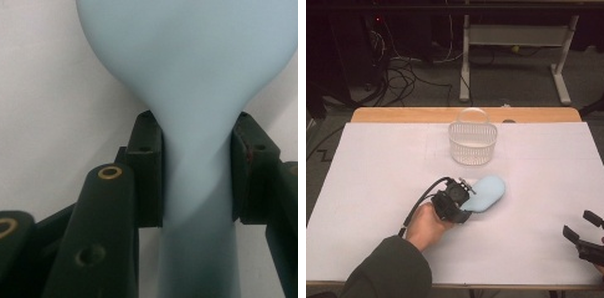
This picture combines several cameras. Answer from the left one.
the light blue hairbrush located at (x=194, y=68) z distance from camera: 72 mm.
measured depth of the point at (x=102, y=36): 73 mm.
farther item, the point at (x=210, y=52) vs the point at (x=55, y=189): The point at (x=55, y=189).
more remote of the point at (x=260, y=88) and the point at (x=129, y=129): The point at (x=129, y=129).
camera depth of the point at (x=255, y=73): 73 mm.
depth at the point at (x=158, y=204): 80 mm.
